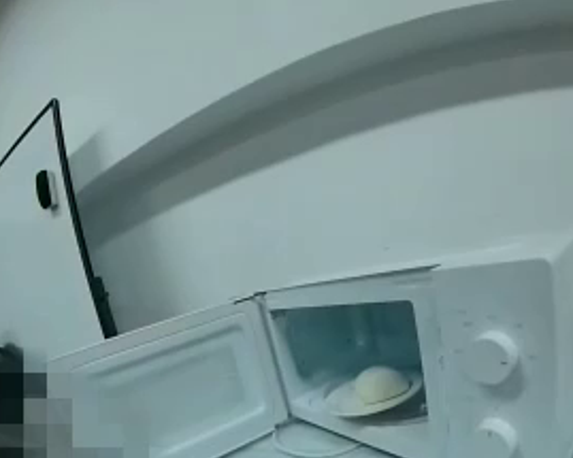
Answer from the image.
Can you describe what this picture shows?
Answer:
A white microwave stands open against a pale wall, with a pale rounded item on a plate inside it.
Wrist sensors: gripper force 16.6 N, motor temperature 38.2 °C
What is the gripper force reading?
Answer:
16.6 N
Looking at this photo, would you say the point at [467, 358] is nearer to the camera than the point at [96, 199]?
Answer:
Yep.
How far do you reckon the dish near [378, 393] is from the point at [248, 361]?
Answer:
Approx. 0.224 metres.
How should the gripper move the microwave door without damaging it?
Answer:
Push the door gently near its free edge so it swings smoothly on its hinge.
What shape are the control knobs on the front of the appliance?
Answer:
Round
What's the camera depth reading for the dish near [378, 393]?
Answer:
Approx. 0.430 metres.
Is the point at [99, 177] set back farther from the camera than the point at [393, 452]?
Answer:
Yep.
